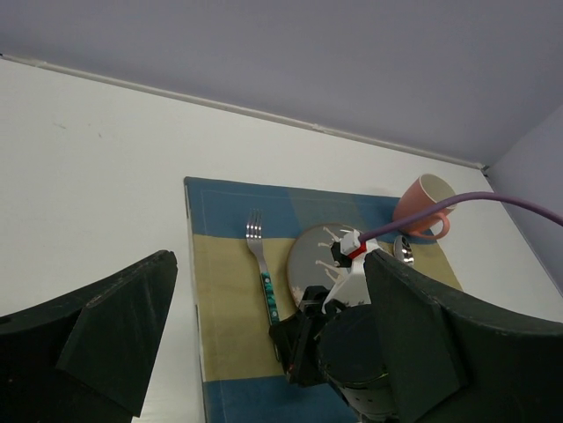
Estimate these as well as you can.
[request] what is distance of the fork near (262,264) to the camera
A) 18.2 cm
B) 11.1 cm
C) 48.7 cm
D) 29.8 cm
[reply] C)
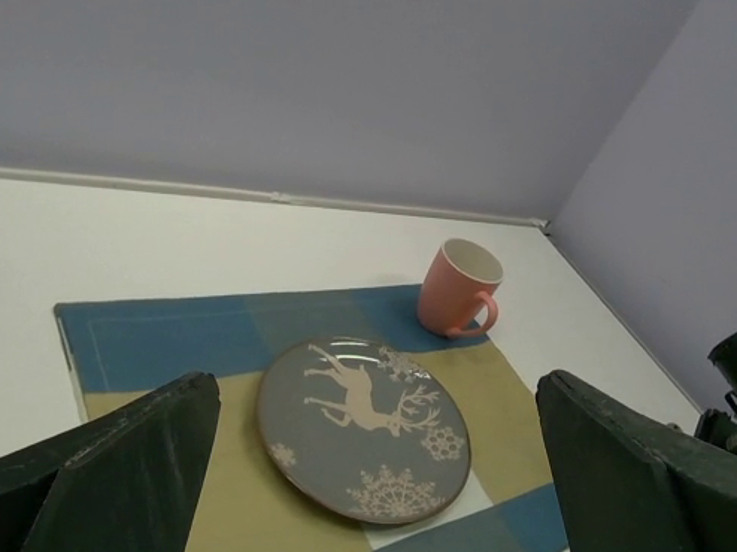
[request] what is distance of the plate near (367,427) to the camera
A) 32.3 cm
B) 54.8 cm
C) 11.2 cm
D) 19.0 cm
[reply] B)
